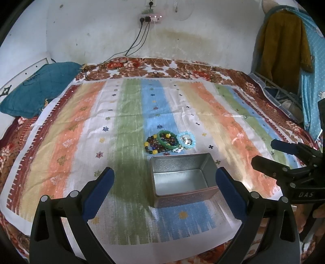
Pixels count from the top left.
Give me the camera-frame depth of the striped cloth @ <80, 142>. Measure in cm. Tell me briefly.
Around 33 cm.
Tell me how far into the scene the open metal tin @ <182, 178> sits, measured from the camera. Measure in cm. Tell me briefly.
Looks like 29 cm.
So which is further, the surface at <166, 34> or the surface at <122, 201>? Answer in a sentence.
The surface at <166, 34>, it's more distant.
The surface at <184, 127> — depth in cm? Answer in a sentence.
That's 44 cm.
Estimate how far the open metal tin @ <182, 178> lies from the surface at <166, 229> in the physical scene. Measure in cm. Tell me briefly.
roughly 13 cm
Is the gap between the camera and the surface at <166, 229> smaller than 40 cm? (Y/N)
Y
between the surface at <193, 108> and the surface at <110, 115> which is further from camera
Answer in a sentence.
The surface at <193, 108> is further.
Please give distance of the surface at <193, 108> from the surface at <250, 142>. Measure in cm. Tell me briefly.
Around 29 cm, point to point.
